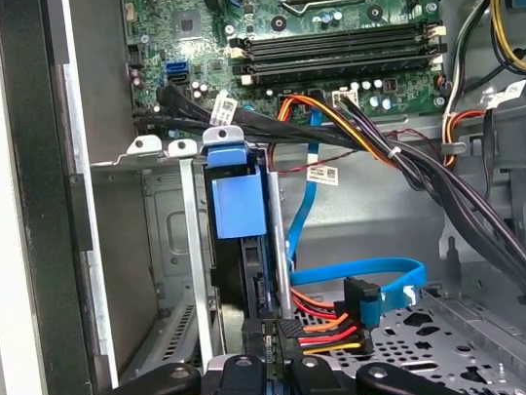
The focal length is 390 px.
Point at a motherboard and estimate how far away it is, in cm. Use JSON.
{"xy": [257, 26], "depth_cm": 30.1}
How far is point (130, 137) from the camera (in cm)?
28.1
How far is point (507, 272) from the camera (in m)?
0.20
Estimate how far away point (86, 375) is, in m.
0.16
